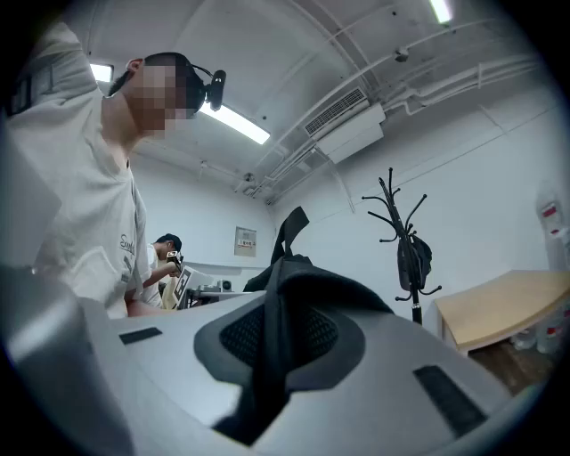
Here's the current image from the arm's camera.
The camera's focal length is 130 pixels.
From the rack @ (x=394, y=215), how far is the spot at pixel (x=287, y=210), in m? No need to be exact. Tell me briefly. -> About 2.3 meters.
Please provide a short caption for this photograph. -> A fisheye view of a white-walled room with people working near a coat stand.
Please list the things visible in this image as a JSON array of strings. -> ["person in a white shirt", "head-mounted device", "person in a dark cap", "black coat stand", "black item hanging on the stand", "wooden-topped table", "ceiling lights", "air-conditioning unit", "ceiling pipes", "notice on the wall", "plastic bottles", "black object on a grey surface"]
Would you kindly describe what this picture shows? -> The picture shows a wide-angle view of an indoor workspace, with a person in a white shirt wearing a head-mounted device on the left, another person in a dark cap farther back, a black object on a grey surface in the foreground, and a black coat stand beside a wooden-topped table on the right.
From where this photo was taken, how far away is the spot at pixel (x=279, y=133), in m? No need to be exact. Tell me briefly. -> Its depth is about 2.0 meters.
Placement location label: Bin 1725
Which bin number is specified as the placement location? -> Bin 1725
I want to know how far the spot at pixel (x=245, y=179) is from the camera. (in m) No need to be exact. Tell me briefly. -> 2.2 meters, roughly.
